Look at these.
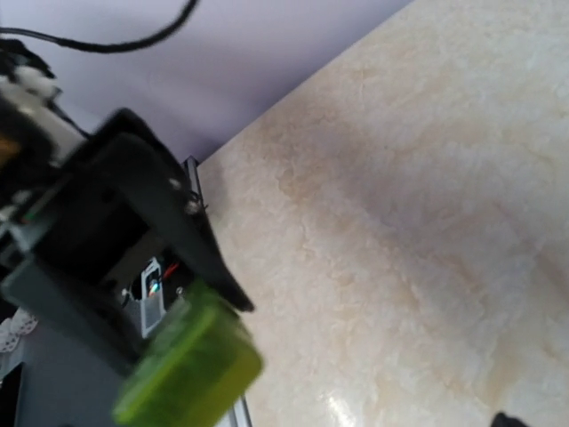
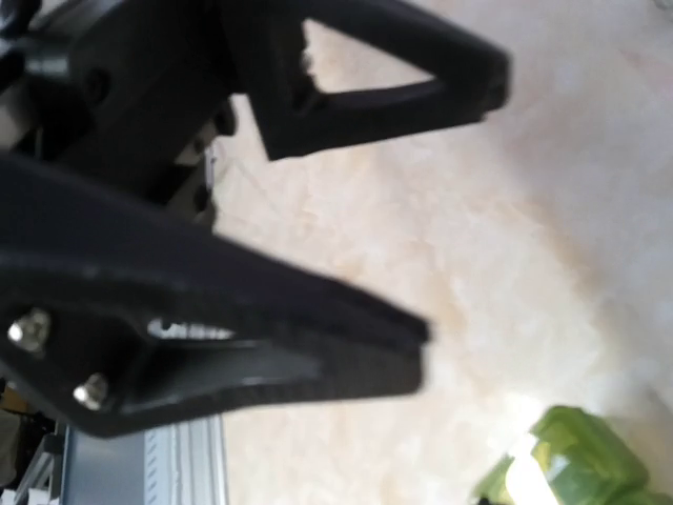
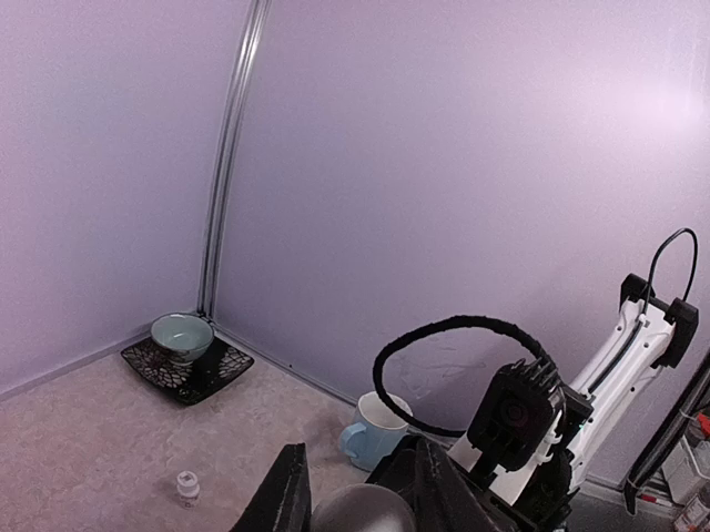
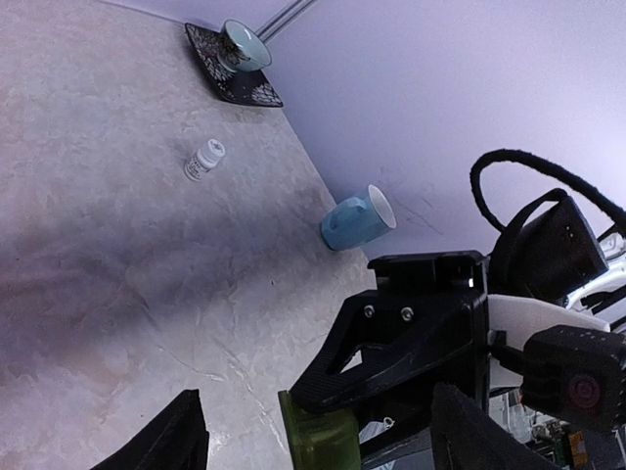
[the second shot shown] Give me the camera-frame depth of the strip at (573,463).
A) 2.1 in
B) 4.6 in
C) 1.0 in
B) 4.6 in
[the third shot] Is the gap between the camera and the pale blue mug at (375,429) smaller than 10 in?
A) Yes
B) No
B) No
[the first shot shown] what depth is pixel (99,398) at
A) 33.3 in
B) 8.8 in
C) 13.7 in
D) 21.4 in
D) 21.4 in
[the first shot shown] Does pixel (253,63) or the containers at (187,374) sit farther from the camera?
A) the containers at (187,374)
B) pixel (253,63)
B) pixel (253,63)
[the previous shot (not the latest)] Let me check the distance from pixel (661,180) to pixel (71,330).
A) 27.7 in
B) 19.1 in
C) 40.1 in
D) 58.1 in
C) 40.1 in
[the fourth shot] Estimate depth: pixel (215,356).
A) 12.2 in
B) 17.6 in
A) 12.2 in
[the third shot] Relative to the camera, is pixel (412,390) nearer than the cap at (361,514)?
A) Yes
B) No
B) No
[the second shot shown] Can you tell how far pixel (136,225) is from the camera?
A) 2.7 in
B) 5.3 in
A) 2.7 in
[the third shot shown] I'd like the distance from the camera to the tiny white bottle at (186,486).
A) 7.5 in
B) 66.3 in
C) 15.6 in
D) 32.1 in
C) 15.6 in
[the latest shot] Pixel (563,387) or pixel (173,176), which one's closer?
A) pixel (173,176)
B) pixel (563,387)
B) pixel (563,387)
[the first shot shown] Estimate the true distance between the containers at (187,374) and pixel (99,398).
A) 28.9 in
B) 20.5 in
B) 20.5 in
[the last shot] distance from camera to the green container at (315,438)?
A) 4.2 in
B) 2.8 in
A) 4.2 in
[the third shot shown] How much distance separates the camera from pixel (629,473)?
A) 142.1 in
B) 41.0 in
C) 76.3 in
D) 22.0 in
D) 22.0 in
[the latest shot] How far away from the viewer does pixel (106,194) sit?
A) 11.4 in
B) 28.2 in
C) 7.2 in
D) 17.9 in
A) 11.4 in
